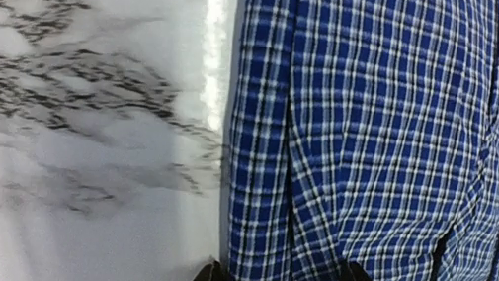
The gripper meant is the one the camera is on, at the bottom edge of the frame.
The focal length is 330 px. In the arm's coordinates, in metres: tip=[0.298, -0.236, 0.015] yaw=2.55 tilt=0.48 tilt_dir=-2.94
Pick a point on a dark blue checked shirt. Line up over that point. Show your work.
Dark blue checked shirt: pixel (409, 140)
Going straight down, the gripper lands at: (281, 279)
Error right in the picture ≈ 0.047 m
Error up in the picture ≈ 0.040 m
Picture right, in the arm's axes = (cos(yaw), sin(yaw)) = (cos(2.55), sin(2.55)) = (-0.830, 0.558)
Picture up, in the arm's axes = (-sin(yaw), cos(yaw)) = (-0.558, -0.830)
Move = error right × picture right + error up × picture up = 0.047 × (-0.830, 0.558) + 0.040 × (-0.558, -0.830) = (-0.061, -0.007) m
Goal = tip + move = (0.298, -0.236) + (-0.061, -0.007) = (0.237, -0.243) m
Length of the move = √((-0.061)² + (-0.007)²) = 0.061 m
Lined up before moving (within 0.02 m)? 0.061 ≥ 0.02, so no
